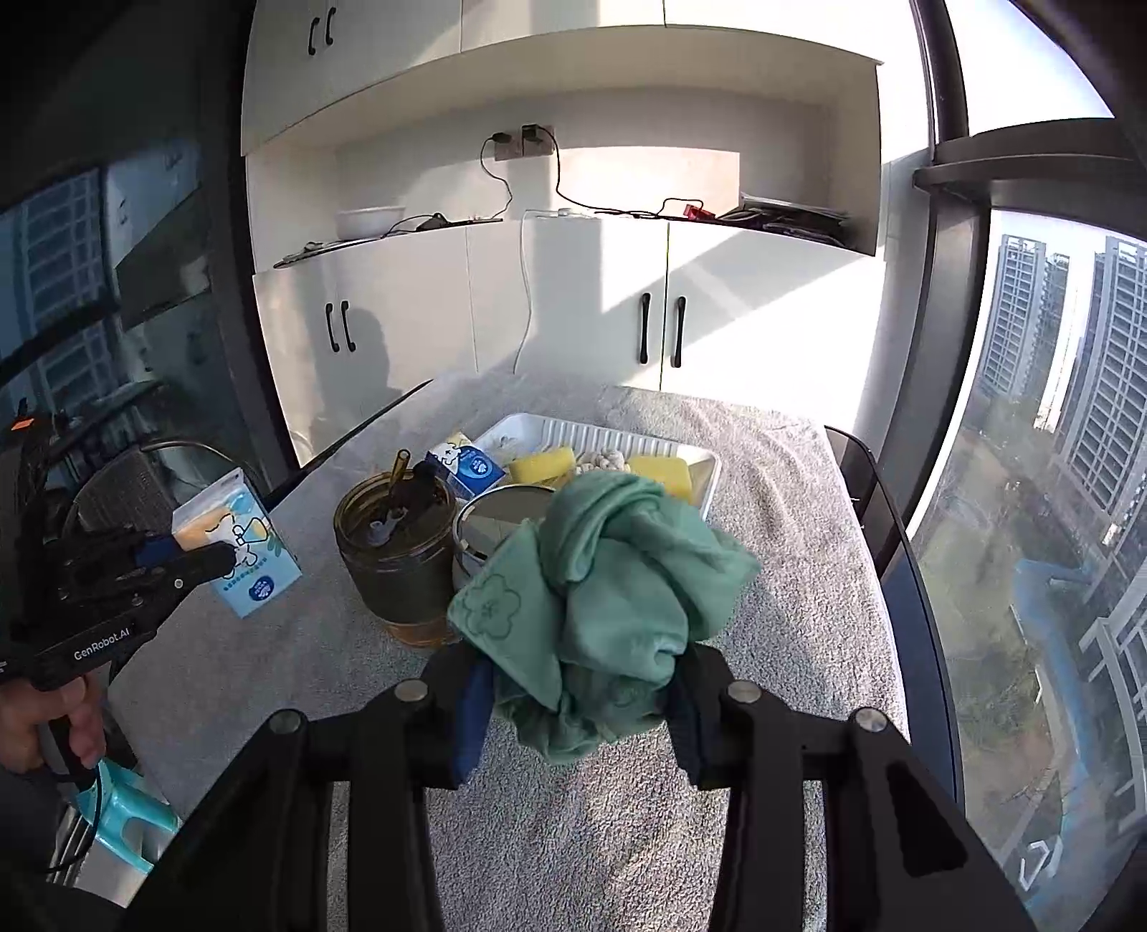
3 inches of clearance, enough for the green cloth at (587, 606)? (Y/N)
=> Y
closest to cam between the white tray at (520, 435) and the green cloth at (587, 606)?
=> green cloth
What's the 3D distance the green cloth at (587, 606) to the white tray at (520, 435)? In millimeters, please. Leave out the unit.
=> 492
